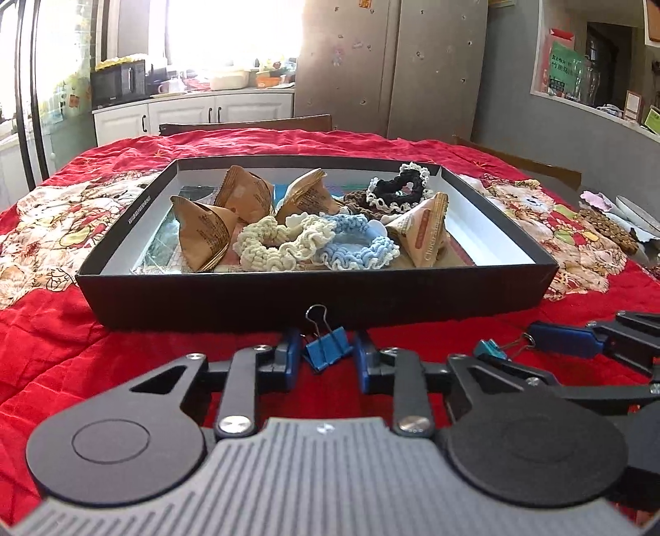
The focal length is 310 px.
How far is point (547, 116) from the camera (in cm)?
90.7
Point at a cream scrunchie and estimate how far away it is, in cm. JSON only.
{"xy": [299, 239], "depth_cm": 19.7}
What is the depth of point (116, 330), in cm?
15.4
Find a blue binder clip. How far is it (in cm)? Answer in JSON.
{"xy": [331, 346], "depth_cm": 14.6}
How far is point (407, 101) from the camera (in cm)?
128.7
